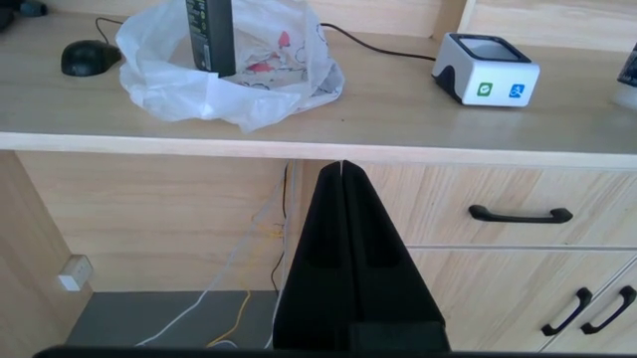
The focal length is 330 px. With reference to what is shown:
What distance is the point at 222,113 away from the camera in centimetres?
26.5

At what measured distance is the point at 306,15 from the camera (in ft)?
1.44

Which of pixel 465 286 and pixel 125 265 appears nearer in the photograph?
pixel 465 286

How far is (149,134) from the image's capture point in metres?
0.29

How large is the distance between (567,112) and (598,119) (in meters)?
0.04

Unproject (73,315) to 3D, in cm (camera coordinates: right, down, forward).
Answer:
(-74.2, 40.5, 99.7)

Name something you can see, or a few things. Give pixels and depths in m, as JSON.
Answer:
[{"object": "drawers", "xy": [468, 189], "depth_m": 0.344}]

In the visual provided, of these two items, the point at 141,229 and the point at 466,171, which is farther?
the point at 141,229

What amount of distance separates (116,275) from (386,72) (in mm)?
1059

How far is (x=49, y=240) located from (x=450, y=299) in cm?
101.7

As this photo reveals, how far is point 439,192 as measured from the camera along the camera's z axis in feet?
1.12

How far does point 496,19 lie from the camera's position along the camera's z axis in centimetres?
66.9

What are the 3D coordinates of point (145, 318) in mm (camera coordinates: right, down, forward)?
(-532, 427, 1028)

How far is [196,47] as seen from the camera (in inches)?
15.86

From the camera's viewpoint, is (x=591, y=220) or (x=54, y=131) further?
(x=591, y=220)

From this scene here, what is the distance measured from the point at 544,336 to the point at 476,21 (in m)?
0.64

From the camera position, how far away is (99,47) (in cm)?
40.3

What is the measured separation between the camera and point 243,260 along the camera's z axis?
3.437 ft
